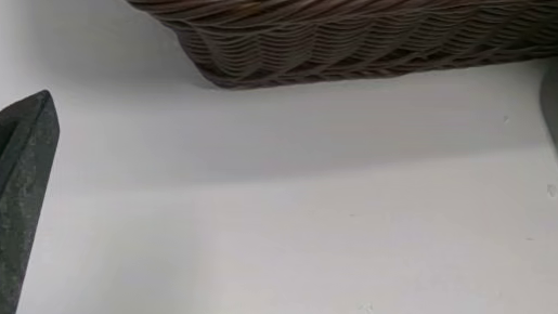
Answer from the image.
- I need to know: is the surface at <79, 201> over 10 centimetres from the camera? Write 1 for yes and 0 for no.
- 1
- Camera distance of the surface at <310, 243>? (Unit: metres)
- 0.291 metres
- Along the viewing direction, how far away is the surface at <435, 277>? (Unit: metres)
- 0.287 metres
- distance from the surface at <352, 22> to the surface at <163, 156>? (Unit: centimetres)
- 10.4 centimetres
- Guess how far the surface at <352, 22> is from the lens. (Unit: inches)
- 10.3 inches
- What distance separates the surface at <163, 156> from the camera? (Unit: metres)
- 0.307 metres
